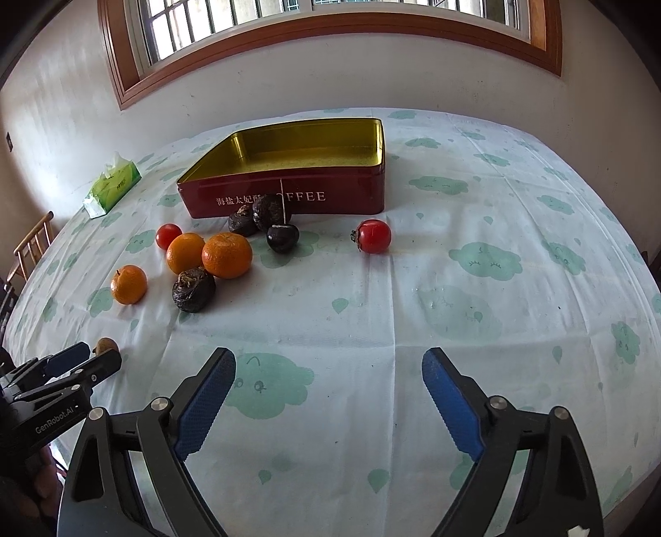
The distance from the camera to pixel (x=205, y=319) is 18 cm.
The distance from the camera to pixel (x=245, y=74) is 54 cm.
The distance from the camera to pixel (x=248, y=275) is 20 cm.
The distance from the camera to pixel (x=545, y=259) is 18 cm.
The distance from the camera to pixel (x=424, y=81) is 50 cm.
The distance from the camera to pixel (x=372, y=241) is 19 cm.
